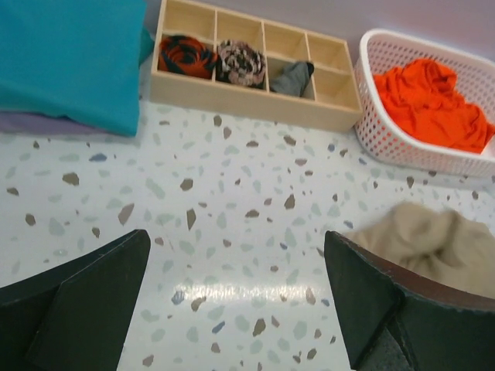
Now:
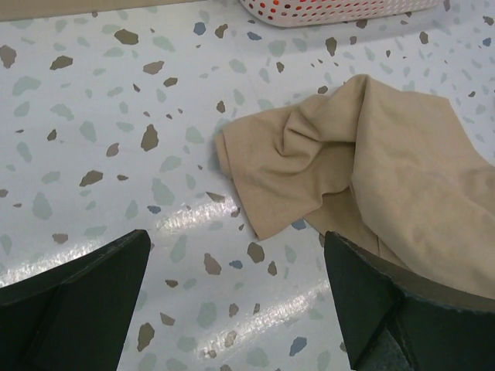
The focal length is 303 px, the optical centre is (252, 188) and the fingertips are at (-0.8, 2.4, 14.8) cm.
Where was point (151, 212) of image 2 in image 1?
[281, 248]
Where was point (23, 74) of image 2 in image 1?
[231, 144]
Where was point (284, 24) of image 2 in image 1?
[382, 158]
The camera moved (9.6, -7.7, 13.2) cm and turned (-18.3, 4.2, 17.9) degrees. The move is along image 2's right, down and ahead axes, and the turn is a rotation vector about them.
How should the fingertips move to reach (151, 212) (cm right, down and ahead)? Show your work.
Same point in image 1: (281, 248)
Lens distortion: small
With the camera's turn undone = (281, 248) rotated by (18.3, -4.2, -17.9) degrees = (261, 143)
Parallax in x = 261 - 151 = 110 px
Pixels from centre = 261 - 252 = 9 px
Depth = (focal length * move right - pixels from centre * move ahead) / parallax = (303 * 9.6 - 9 * 13.2) / 110 = (2908.8 - 118.8) / 110 = 2790 / 110 = 25.4 cm
Right of the camera = (x - centre x) * depth / focal length = (151 - 252) * 25.4 / 303 = -8.5 cm
Down from the camera = (y - centre y) * depth / focal length = (212 - 188) * 25.4 / 303 = 2.0 cm
From the fingertips = (right, down, depth) - fingertips = (-8.5, 2.0, 25.4) - (-0.8, 2.4, 14.8) = (-7.7, -0.4, 10.6) cm
Between the fingers? no
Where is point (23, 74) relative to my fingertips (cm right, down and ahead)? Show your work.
Same point in image 1: (231, 144)
Lens distortion: small
With the camera's turn undone = (231, 144) rotated by (18.3, -4.2, -17.9) degrees = (175, 51)
Parallax in x = 175 - 23 = 152 px
Pixels from centre = 175 - 252 = -77 px
Depth = (focal length * move right - pixels from centre * move ahead) / parallax = (303 * 9.6 - (-77) * 13.2) / 152 = (2908.8 - (-1016.4)) / 152 = 3925.2 / 152 = 25.8 cm
Right of the camera: about -19.8 cm
Down from the camera: about -9.9 cm
From the fingertips = (right, down, depth) - fingertips = (-19.8, -9.9, 25.8) - (-0.8, 2.4, 14.8) = (-19.0, -12.3, 11.0) cm
Between the fingers? no
